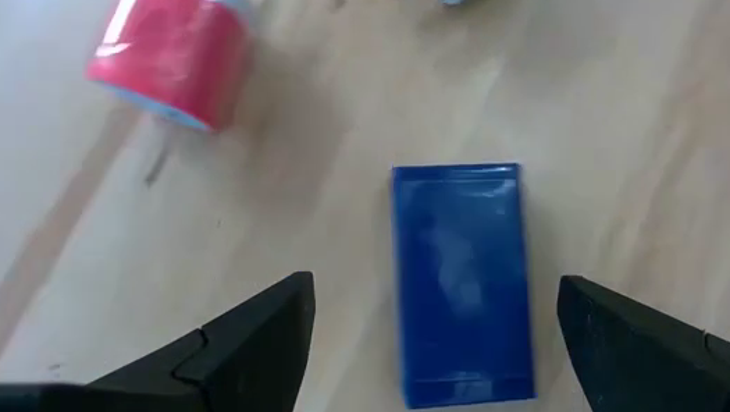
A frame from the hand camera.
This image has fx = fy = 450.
From the lens, the spot at [61, 259] is about 13.3 cm away.
From the lens, the spot at [45, 247] is about 13.3 cm away.
From the lens, the spot at [187, 228] is about 13.2 cm away.
